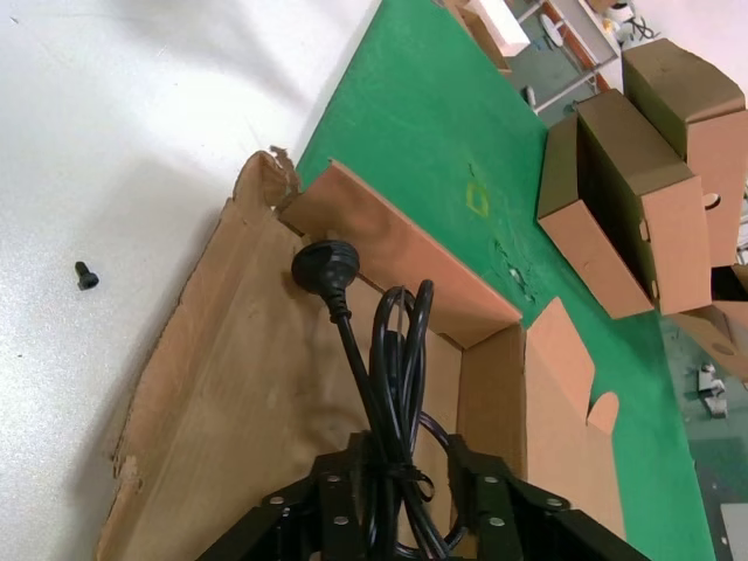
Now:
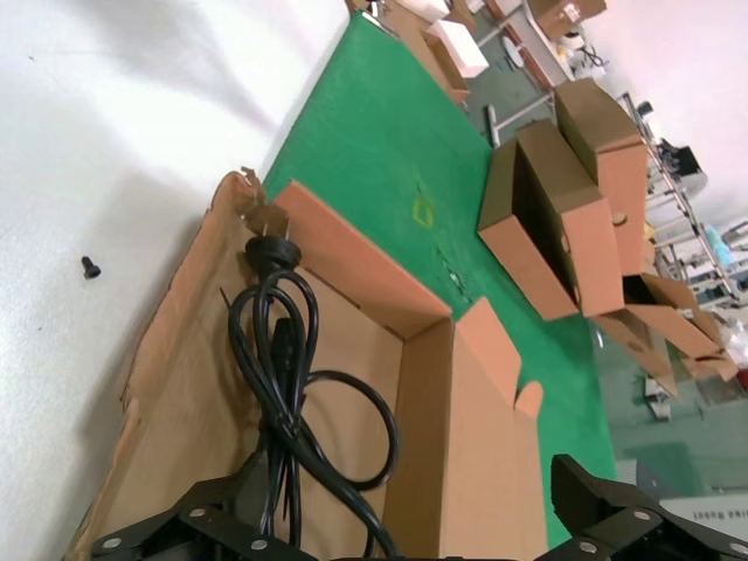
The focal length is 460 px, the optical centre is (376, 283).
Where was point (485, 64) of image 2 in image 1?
[526, 41]
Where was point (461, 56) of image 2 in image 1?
[501, 33]
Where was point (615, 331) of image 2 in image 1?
[699, 331]
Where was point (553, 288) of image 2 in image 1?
[625, 282]
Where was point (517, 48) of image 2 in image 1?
[556, 25]
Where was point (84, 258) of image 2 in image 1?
[79, 264]
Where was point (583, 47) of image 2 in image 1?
[632, 18]
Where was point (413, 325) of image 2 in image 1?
[475, 332]
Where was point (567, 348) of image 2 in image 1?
[638, 350]
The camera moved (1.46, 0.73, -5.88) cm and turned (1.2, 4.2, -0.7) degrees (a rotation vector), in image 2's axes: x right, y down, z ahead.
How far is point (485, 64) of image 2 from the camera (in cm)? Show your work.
In image 1: (526, 41)
Lens distortion: small
Corrected for the turn = (526, 41) rotated by (-1.2, -4.2, 0.7) degrees = (491, 60)
Disparity in x = 491 − 485 = 6 px, too small to triangulate
Depth by eye ≈ 198.2 cm
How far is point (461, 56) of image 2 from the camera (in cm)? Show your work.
In image 1: (501, 33)
Lens distortion: small
Corrected for the turn = (501, 33) rotated by (-1.2, -4.2, 0.7) degrees = (467, 51)
Disparity in x = 467 − 461 = 6 px, too small to triangulate
Depth by eye ≈ 181.0 cm
